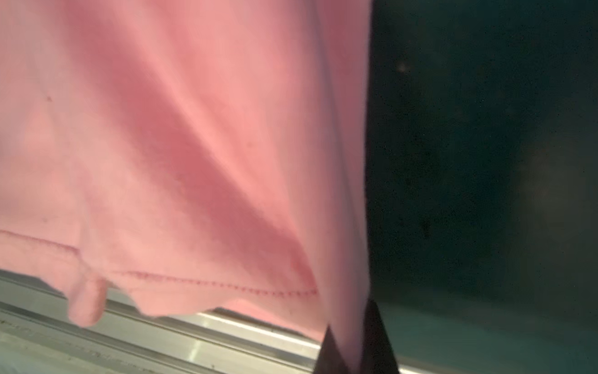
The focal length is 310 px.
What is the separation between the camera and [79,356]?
208mm

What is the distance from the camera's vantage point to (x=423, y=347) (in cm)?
11.2

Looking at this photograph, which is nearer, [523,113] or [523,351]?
[523,113]

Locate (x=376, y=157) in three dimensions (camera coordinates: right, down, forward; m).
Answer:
(0.022, -0.008, 0.083)

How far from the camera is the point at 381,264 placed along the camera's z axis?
0.100m

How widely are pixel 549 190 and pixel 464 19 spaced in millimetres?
46

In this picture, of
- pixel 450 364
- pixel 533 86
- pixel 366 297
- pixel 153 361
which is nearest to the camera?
pixel 533 86

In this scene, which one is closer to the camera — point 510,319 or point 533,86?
point 533,86

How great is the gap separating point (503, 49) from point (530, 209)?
0.041m

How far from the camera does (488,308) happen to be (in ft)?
0.307

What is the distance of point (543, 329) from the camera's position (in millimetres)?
90

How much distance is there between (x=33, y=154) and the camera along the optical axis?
0.118 m

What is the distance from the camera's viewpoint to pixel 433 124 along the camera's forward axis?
73 millimetres

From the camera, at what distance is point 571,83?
58mm

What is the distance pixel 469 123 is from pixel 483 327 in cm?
6.7

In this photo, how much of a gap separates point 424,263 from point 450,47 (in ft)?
0.200

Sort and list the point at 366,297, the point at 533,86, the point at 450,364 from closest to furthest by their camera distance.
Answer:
the point at 533,86
the point at 366,297
the point at 450,364

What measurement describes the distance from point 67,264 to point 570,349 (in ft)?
0.610

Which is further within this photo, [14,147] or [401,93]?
[14,147]

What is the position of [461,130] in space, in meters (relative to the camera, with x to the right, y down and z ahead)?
(0.041, -0.014, 0.071)

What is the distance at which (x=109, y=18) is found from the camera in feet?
0.253

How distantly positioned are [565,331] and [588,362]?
0.015 m

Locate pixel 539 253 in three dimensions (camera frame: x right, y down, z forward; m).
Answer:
(0.067, 0.017, 0.079)
